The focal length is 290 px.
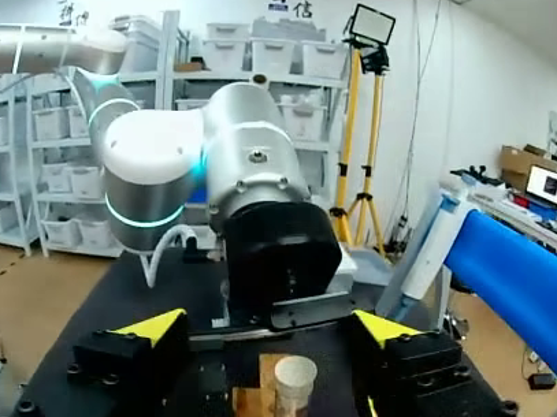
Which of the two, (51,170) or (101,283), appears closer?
(101,283)

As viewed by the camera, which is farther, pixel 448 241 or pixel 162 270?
pixel 162 270

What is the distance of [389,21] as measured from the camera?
4.541 ft

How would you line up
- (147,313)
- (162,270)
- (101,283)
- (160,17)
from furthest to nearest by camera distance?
(160,17) > (162,270) > (101,283) > (147,313)

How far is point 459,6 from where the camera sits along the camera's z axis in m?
2.00

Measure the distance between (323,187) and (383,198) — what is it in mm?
625

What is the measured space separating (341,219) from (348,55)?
107.4 cm

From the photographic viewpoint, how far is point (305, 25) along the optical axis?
6.596ft

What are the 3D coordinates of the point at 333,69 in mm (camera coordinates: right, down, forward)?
(351, -886, 1663)

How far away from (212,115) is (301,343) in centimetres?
36.2

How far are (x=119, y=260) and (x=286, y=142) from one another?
0.55 meters

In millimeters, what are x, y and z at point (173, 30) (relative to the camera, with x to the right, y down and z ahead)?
(-655, -1126, 1485)

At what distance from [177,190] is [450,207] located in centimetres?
28.3

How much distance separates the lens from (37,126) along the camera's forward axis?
1.55 m

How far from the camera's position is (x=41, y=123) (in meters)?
1.55

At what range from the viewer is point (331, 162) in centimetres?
230.7

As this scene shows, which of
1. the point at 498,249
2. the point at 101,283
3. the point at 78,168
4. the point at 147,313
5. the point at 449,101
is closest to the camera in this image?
the point at 498,249

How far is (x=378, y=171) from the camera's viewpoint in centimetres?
245.6

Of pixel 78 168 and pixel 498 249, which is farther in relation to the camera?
pixel 78 168

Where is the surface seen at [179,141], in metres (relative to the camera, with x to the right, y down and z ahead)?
(-0.095, -0.065, 0.264)

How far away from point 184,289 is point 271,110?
0.41m

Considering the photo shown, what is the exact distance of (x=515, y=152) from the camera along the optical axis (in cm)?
222.6

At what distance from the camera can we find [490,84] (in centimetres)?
227.6
